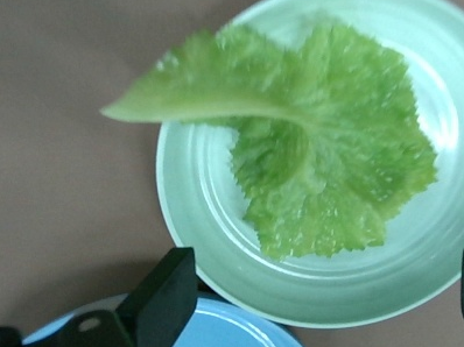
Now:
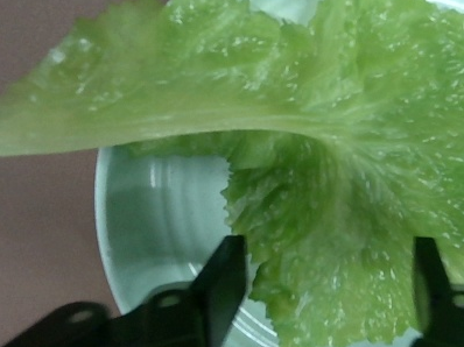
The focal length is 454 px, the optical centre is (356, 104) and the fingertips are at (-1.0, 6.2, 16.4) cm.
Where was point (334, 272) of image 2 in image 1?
[299, 206]
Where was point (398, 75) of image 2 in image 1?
[352, 87]
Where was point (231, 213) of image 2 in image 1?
[235, 165]
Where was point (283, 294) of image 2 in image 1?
[267, 217]
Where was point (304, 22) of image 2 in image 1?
[296, 49]
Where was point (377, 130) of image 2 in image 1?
[335, 121]
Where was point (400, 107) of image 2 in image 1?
[351, 108]
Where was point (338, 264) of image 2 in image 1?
[302, 202]
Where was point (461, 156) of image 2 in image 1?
[386, 142]
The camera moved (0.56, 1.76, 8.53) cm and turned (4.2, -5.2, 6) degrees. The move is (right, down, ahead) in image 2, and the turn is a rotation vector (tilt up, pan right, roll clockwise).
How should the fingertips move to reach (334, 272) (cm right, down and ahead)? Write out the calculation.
In image 1: (299, 206)
Lens distortion: small
Without the rotation = (299, 206) rotated by (-4.2, 5.2, -6) degrees = (353, 244)
Disparity in y = 244 − 272 = -28 px
Pixels from centre = 244 − 104 = 140 px
Depth = (focal length × move down − pixels from centre × move ahead) / disparity = (454 × 1.76 − 140 × 8.53) / (-28) = (799.04 − 1194.2) / (-28) = -395.16 / (-28) = 14.1 cm
Right of the camera = (x − centre x) × depth / focal length = (334 − 356) × 14.1 / 454 = -0.7 cm
Down from the camera = (y − centre y) × depth / focal length = (272 − 104) × 14.1 / 454 = 5.2 cm
From the fingertips = (right, down, depth) − fingertips = (-0.7, 5.2, 14.1) − (-1.0, 6.2, 16.4) = (0.3, -1.0, -2.3) cm
Would the fingertips close on that exact spot? maybe
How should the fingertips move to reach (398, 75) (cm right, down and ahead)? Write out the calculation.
In image 1: (352, 87)
Lens distortion: small
Without the rotation = (352, 87) rotated by (-4.2, 5.2, -6) degrees = (393, 119)
Disparity in y = 119 − 75 = 44 px
Pixels from centre = 119 − 104 = 15 px
Depth = (focal length × move down − pixels from centre × move ahead) / disparity = (454 × 1.76 − 15 × 8.53) / 44 = (799.04 − 127.95) / 44 = 671.09 / 44 = 15.3 cm
Right of the camera = (x − centre x) × depth / focal length = (398 − 356) × 15.3 / 454 = 1.4 cm
Down from the camera = (y − centre y) × depth / focal length = (75 − 104) × 15.3 / 454 = -1.0 cm
From the fingertips = (right, down, depth) − fingertips = (1.4, -1.0, 15.3) − (-1.0, 6.2, 16.4) = (2.4, -7.2, -1.1) cm
Would the fingertips close on that exact spot? no
